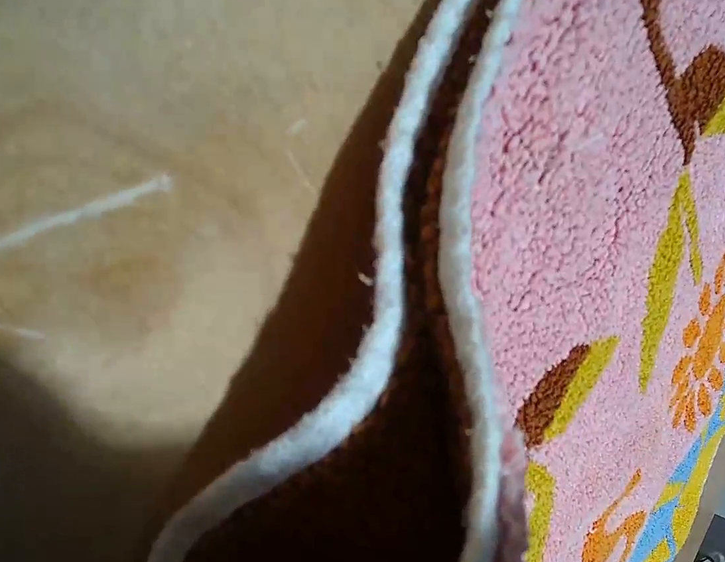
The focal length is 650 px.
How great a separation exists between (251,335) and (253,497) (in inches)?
0.92

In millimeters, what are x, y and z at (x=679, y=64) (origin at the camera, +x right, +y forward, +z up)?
(78, 158, 57)

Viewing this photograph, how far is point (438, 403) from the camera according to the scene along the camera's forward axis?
0.10 meters

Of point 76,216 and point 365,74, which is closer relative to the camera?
point 76,216

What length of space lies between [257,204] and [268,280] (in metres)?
0.01

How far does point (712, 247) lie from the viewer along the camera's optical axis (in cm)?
22.5

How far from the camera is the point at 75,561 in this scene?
8.2 cm

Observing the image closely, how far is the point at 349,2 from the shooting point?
0.312ft

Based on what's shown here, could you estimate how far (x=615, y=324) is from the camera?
0.17 metres

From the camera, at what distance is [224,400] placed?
95 mm

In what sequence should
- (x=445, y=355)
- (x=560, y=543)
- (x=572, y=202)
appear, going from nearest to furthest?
1. (x=445, y=355)
2. (x=572, y=202)
3. (x=560, y=543)

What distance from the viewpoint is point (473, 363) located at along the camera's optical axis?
9.5 cm

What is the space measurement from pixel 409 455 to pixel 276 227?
3.8 cm

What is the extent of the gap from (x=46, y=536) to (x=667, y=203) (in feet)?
0.55

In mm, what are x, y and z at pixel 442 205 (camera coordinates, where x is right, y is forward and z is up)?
(12, 102, 12)

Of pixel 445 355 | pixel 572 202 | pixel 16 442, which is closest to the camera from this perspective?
pixel 16 442

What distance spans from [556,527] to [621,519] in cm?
7.4

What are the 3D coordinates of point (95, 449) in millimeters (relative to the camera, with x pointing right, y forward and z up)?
(-34, 82, -20)

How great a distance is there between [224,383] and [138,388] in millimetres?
13

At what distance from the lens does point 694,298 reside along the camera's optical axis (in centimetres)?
22.6

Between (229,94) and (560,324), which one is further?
(560,324)

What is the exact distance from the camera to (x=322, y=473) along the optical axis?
0.294 ft

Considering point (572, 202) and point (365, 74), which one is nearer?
point (365, 74)
